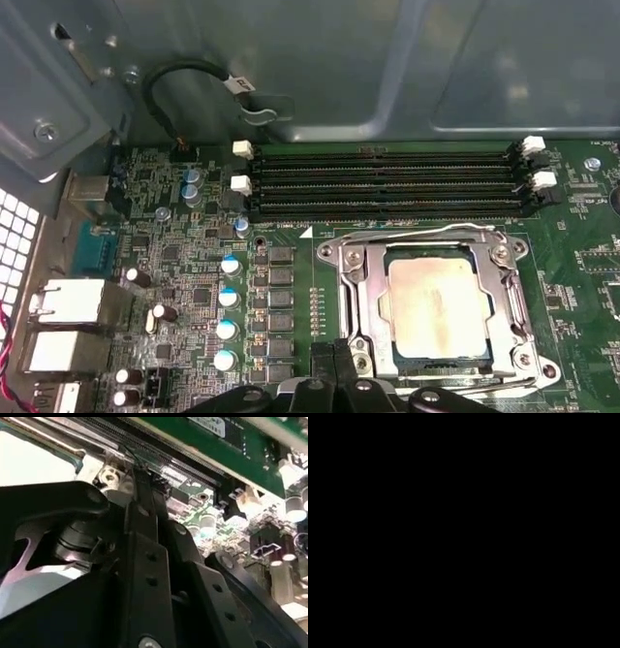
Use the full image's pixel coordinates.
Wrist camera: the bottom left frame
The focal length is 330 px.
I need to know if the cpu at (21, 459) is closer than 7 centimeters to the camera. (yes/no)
no
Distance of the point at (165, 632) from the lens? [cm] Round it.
7 centimeters
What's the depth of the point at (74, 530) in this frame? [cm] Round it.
11 centimeters
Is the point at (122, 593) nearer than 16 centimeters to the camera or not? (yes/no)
yes
